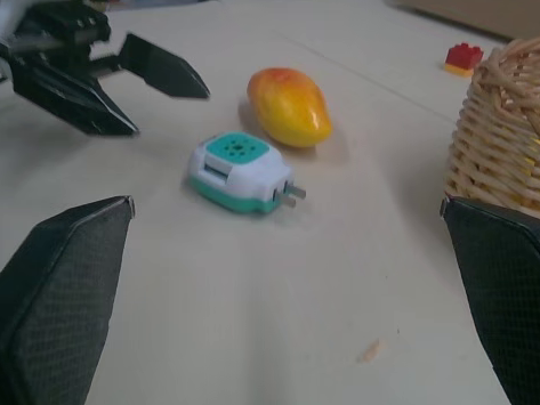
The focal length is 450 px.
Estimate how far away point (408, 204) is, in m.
0.304
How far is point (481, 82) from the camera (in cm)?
25.2
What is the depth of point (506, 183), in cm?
23.3
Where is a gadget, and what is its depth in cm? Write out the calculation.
Location: (236, 171)
Opposite edges: (195, 150), (294, 199)
Size in pixels = √((294 - 195)² + (199 - 150)²) = 110 px
Actual size ≈ 7.0 cm
Depth = focal length × actual size / size in pixels = 450 × 7.0 / 110 = 28.6 cm
